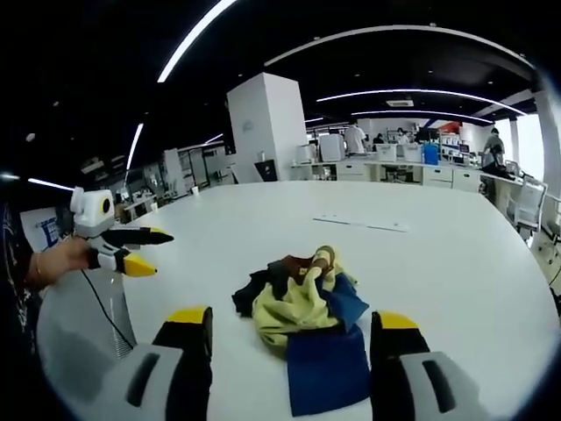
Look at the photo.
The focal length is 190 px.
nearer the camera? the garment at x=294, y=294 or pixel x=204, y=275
the garment at x=294, y=294

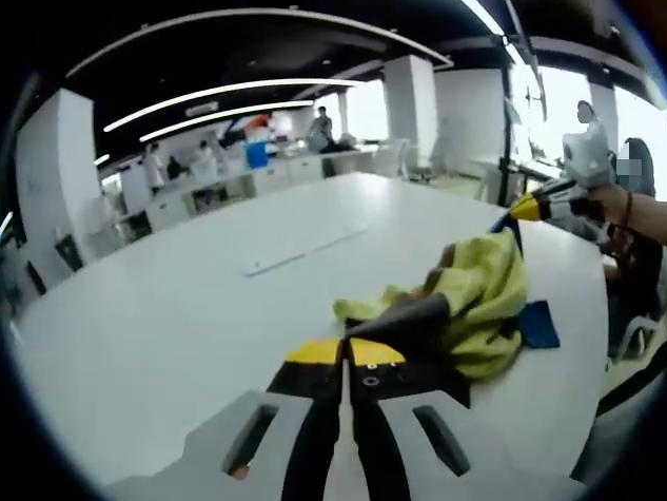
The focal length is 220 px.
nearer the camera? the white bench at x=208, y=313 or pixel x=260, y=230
the white bench at x=208, y=313

